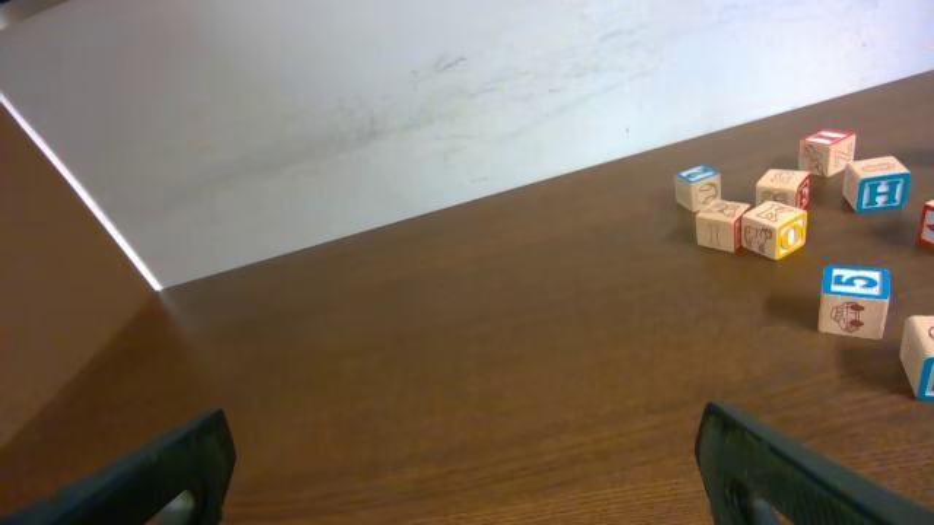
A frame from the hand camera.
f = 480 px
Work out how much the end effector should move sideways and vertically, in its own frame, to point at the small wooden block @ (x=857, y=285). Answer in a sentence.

The gripper should go 0.229 m to the right and 0.060 m down.

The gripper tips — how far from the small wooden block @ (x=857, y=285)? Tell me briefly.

Something like 0.293 m.

